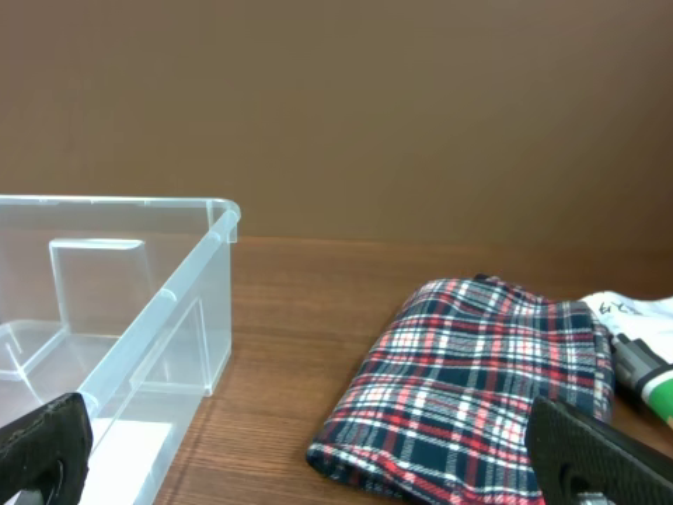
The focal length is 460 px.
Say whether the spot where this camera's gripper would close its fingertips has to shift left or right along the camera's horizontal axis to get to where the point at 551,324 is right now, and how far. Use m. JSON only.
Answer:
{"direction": "right", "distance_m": 0.170}

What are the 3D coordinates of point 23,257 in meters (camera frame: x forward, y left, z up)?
(0.406, 0.289, -0.005)

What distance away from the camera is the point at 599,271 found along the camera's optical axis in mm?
558

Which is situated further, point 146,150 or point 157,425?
point 146,150

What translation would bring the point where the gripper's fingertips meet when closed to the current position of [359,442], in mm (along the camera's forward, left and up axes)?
(176, -17, -78)

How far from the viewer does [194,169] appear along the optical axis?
0.619 metres

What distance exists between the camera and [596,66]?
512 mm

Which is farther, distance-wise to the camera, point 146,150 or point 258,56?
point 146,150

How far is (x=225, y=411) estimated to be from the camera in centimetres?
34.8

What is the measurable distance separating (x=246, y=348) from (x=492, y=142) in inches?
15.05

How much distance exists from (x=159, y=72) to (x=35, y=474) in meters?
0.583

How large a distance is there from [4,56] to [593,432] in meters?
0.748

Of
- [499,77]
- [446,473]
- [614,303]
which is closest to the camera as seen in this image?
[446,473]

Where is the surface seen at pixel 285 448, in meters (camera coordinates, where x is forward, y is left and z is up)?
(0.317, 0.036, -0.137)

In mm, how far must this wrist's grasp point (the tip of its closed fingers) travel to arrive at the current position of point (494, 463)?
210

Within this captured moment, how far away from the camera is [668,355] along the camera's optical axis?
350 millimetres

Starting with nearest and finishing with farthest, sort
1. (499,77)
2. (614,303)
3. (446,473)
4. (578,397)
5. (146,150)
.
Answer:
(446,473) → (578,397) → (614,303) → (499,77) → (146,150)

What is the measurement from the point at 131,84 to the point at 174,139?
8.5 cm

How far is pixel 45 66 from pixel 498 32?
0.564m

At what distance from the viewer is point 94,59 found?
22.23 inches

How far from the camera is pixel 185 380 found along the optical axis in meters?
0.322

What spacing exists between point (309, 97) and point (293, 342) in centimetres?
30.6

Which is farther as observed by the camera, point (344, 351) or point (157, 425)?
point (344, 351)

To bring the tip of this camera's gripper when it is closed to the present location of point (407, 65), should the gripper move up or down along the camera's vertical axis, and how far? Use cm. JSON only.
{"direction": "up", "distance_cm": 25.3}

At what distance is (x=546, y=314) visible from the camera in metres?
0.373

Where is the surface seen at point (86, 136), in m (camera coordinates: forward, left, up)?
(0.614, 0.347, 0.160)

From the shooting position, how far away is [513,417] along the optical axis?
0.288 meters
